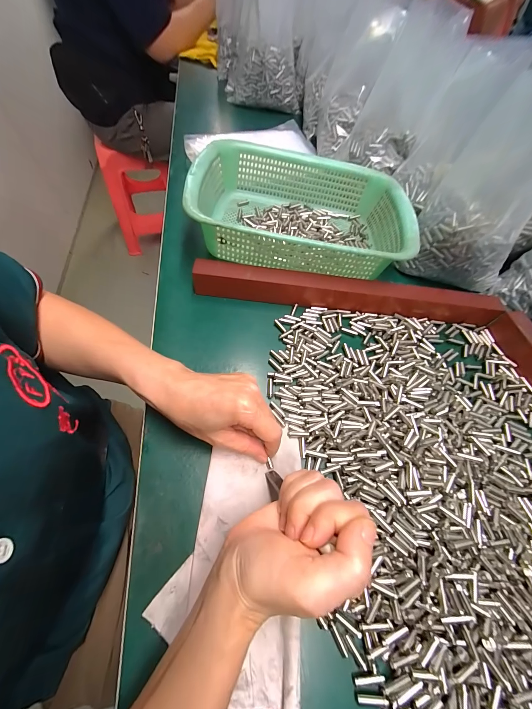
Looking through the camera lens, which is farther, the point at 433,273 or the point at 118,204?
the point at 118,204

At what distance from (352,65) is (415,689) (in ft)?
2.673

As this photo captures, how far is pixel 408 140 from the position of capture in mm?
432

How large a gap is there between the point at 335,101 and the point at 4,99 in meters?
1.253

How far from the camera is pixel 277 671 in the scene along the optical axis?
0.185 meters

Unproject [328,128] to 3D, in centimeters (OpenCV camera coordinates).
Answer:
(12.4, -45.0, 53.4)

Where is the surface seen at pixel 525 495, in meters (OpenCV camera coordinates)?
(0.247, 0.135, 0.256)

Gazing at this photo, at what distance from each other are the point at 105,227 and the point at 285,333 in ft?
4.863

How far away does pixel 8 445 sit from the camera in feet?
0.457

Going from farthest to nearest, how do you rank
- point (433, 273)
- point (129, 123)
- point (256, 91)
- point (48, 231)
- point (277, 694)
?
point (48, 231) > point (129, 123) > point (256, 91) > point (433, 273) > point (277, 694)

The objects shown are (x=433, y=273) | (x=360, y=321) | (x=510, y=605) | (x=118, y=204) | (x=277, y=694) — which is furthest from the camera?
(x=118, y=204)

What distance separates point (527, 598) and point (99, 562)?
0.399m

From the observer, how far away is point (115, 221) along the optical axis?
1.349m

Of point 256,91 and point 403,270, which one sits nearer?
point 403,270

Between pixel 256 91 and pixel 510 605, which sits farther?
pixel 256 91

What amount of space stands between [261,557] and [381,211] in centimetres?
47.2

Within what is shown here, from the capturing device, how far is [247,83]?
62.4 cm

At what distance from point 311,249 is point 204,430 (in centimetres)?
24.2

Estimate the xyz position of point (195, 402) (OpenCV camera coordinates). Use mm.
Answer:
(-58, 39, 220)

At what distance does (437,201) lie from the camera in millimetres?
351

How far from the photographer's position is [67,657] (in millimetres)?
278

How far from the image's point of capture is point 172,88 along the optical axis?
884 mm

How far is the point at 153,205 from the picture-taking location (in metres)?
1.506
